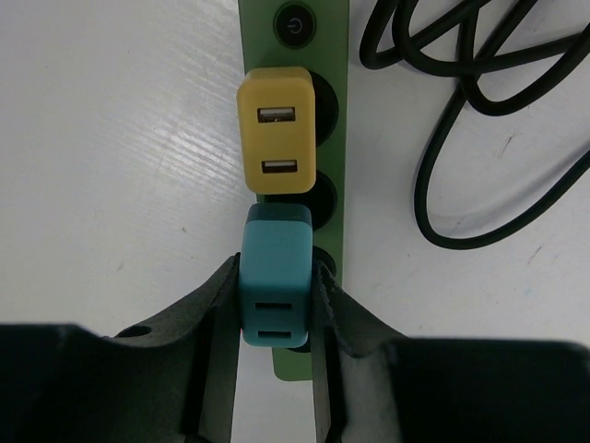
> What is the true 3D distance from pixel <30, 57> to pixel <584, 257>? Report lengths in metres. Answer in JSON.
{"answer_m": 0.354}
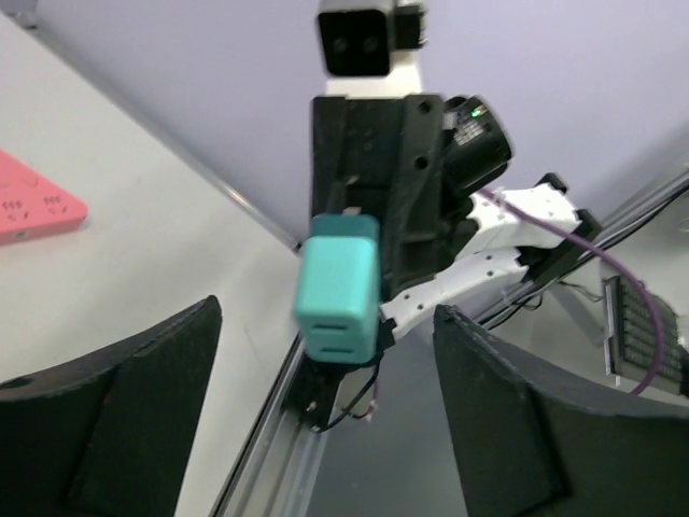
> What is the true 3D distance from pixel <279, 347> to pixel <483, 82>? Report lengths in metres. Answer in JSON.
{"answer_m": 0.526}
